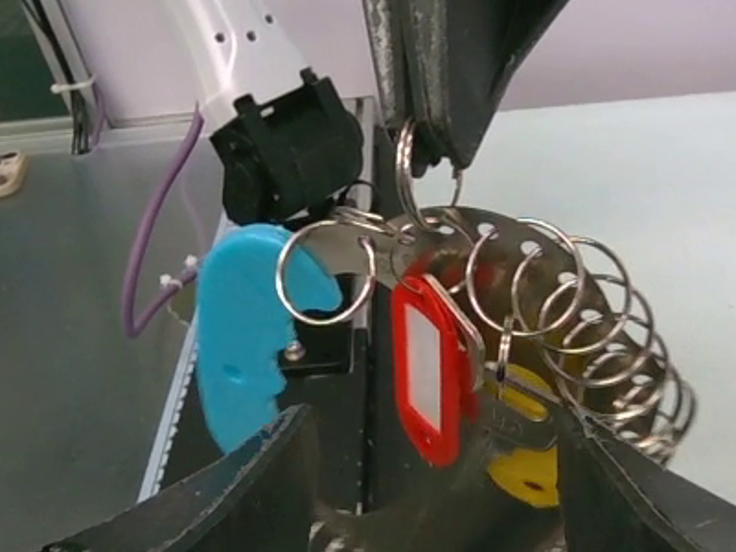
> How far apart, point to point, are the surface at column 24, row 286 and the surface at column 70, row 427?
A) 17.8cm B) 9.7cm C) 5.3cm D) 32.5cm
A
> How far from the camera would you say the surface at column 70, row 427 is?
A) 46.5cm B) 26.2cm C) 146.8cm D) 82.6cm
A
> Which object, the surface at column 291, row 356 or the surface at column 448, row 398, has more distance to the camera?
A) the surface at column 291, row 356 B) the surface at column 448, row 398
A
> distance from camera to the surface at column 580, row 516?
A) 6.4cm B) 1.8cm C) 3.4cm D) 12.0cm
D
